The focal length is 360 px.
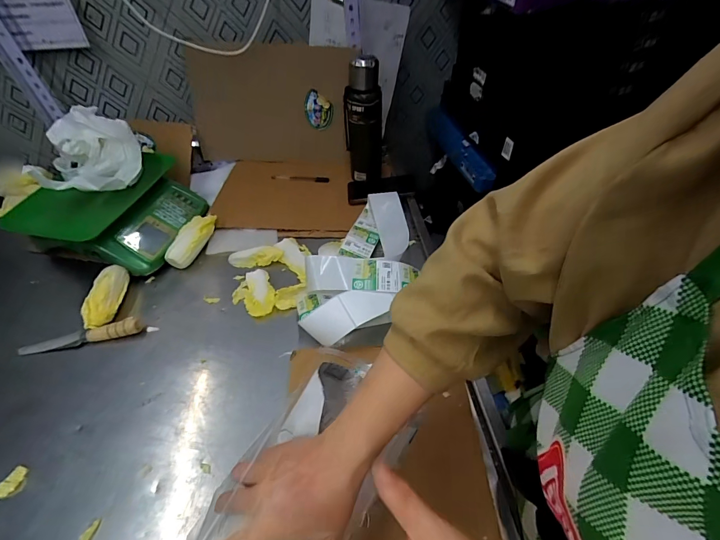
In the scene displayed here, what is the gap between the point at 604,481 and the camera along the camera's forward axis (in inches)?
7.68

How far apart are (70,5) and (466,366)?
1.022 meters

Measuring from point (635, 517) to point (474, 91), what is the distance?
0.904 meters

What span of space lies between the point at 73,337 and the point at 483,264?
0.686 meters

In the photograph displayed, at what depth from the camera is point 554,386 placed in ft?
0.910

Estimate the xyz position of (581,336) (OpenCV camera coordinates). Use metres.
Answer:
(0.156, 0.047, 0.254)

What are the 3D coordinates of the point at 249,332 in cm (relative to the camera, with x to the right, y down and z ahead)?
(-19.1, 10.9, 62.6)

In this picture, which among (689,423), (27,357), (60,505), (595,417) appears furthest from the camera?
(27,357)

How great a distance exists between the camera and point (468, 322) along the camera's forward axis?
0.293m

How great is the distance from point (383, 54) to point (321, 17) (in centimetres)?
16.1

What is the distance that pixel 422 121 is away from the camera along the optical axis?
1.037 meters

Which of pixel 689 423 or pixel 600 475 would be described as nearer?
pixel 689 423

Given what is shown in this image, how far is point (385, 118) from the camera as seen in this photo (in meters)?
0.998

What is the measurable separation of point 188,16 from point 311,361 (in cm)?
81.0

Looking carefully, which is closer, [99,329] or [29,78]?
[99,329]

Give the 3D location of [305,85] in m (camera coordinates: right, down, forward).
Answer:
(-0.133, -0.450, 0.880)

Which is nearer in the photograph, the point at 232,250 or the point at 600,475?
the point at 600,475

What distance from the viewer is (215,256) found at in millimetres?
758

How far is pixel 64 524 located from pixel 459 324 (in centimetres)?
54.3

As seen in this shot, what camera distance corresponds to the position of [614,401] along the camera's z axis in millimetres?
212

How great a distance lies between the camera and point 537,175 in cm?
27.0

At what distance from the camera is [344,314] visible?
0.561 meters

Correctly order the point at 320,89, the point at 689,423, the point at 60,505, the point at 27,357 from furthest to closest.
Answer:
the point at 320,89 → the point at 27,357 → the point at 60,505 → the point at 689,423
